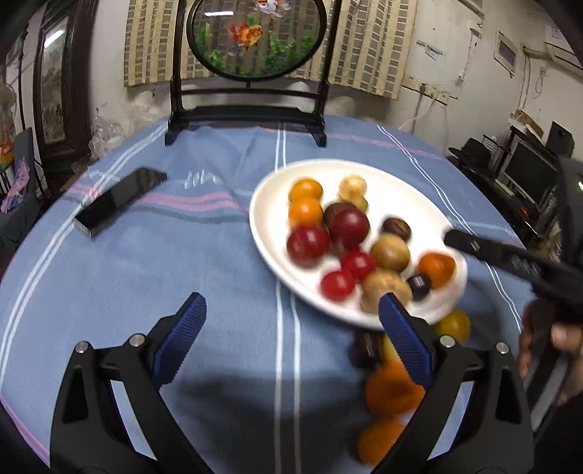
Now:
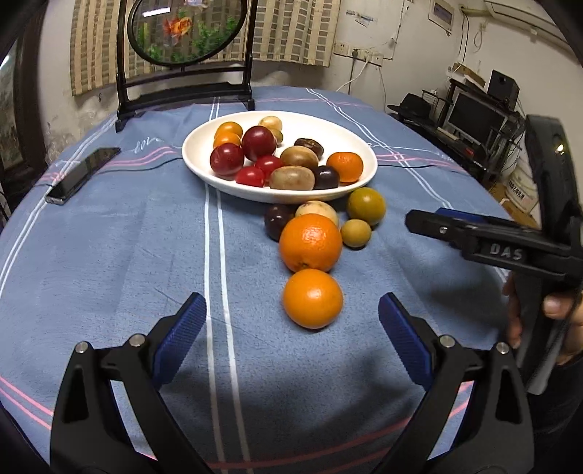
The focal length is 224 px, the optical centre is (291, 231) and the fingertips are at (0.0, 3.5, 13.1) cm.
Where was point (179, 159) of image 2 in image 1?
[243, 222]
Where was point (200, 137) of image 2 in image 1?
[271, 194]
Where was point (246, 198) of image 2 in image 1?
[329, 313]
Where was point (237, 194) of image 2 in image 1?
[318, 307]
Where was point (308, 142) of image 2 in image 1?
[399, 225]
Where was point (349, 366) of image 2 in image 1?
out of view
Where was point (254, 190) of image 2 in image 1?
[344, 311]
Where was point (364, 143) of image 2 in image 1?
[446, 219]
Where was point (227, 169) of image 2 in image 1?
[308, 259]
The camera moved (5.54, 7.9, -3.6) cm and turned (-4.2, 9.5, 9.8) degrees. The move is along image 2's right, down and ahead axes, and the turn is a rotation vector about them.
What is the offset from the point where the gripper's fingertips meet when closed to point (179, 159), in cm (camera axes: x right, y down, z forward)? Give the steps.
Same point in image 1: (243, 222)
Lens distortion: too large to triangulate
Depth ≈ 26.4 cm
Right of the camera ≈ -15.1 cm
Down from the camera ≈ -9.7 cm
From the fingertips = (right, down, depth) - fingertips = (-15.1, -9.7, 26.4) - (0.0, 3.5, 13.1) = (-15.1, -13.2, 13.3) cm
Would the fingertips close on that exact spot? no
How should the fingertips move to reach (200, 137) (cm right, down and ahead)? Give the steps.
Same point in image 1: (271, 194)
Lens distortion: too large to triangulate
Depth ≈ 28.1 cm
Right of the camera ≈ -12.9 cm
Down from the camera ≈ -13.4 cm
From the fingertips = (right, down, depth) - fingertips = (-12.9, -13.4, 28.1) - (0.0, 3.5, 13.1) = (-12.9, -16.9, 15.0) cm
Would the fingertips close on that exact spot? no
